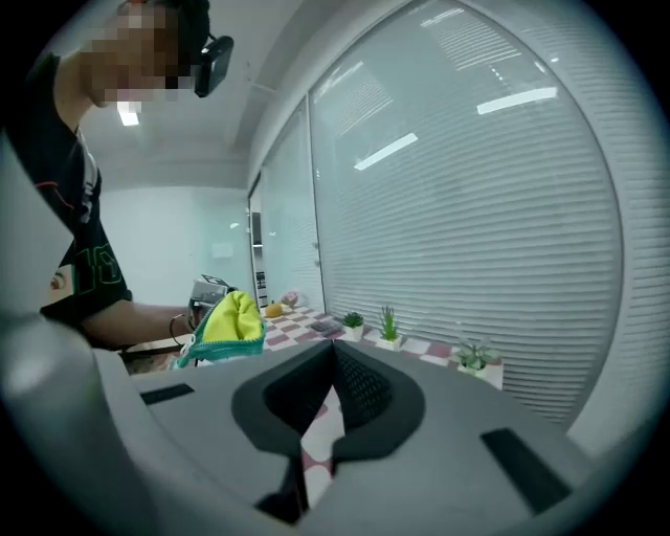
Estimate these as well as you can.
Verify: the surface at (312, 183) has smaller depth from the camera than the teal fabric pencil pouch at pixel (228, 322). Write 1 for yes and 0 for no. 0
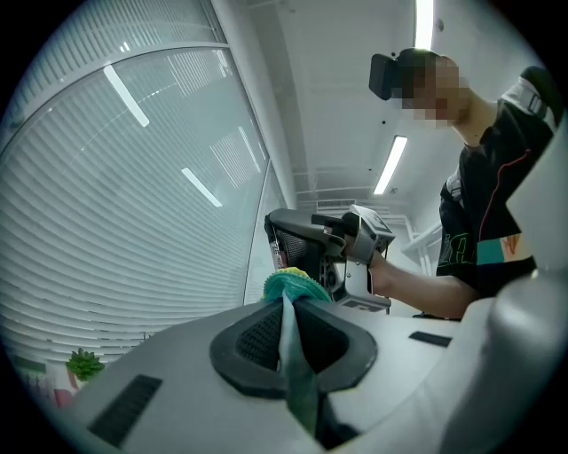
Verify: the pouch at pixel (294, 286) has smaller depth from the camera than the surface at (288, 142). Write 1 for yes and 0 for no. 1
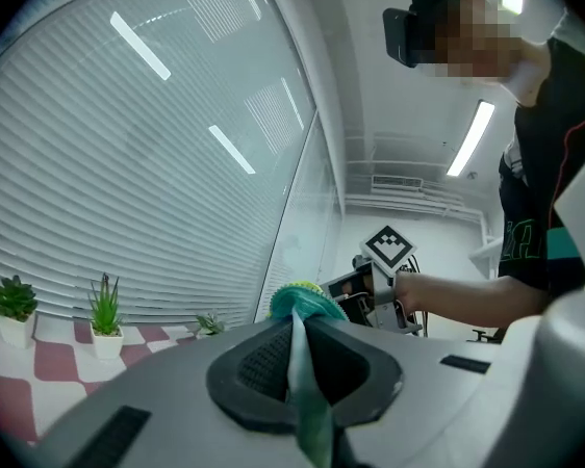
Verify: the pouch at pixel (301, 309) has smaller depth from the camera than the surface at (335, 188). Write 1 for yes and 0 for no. 1
